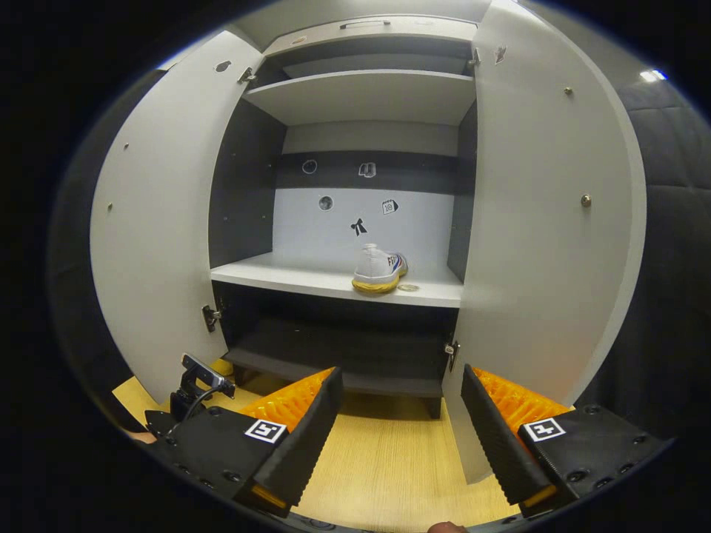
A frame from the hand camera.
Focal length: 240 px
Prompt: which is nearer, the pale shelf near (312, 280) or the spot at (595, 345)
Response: spot at (595, 345)

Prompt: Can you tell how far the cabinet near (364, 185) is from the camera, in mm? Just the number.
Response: 566

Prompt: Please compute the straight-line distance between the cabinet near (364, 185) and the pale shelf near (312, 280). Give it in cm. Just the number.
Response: 32.2

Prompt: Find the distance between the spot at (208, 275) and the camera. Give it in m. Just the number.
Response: 0.392

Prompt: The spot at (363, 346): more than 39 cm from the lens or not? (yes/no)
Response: yes

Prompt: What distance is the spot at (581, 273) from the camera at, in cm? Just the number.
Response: 8.2

